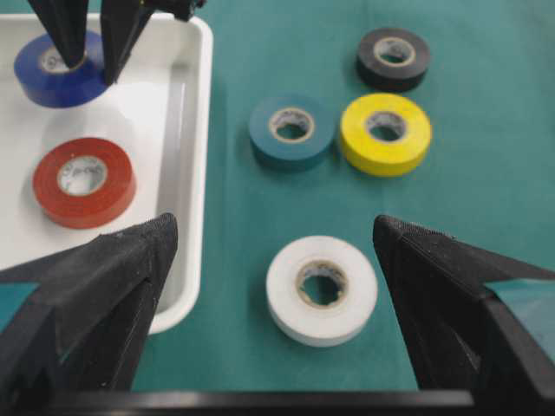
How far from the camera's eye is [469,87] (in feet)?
1.708

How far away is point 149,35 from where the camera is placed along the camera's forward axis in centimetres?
50.5

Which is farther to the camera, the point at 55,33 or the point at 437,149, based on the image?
the point at 437,149

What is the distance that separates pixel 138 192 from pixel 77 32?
0.131 m

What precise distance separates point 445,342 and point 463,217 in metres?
0.330

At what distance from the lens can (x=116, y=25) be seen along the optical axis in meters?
0.365

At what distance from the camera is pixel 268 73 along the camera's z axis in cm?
52.6

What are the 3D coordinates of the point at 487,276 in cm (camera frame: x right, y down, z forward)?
(4.1, 1.3, 10.8)

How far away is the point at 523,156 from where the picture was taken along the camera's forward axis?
1.566 feet

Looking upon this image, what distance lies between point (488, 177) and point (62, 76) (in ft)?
1.133

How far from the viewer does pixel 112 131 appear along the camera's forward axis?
0.484m

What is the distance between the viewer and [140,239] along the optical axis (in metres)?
0.134

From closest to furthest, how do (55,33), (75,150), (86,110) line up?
(55,33) → (75,150) → (86,110)

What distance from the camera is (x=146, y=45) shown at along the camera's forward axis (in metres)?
0.511

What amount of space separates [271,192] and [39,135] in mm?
211

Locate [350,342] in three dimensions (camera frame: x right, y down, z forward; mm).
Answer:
(53, 93, 388)

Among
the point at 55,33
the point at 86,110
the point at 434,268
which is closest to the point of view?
the point at 434,268

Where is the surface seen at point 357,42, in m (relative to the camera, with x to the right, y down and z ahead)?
(0.083, -0.164, 0.551)

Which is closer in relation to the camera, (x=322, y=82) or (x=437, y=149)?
(x=437, y=149)

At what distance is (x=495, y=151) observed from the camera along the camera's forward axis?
18.89 inches

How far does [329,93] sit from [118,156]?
200 millimetres

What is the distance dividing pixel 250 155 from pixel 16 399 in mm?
395

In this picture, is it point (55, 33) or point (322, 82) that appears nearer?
point (55, 33)
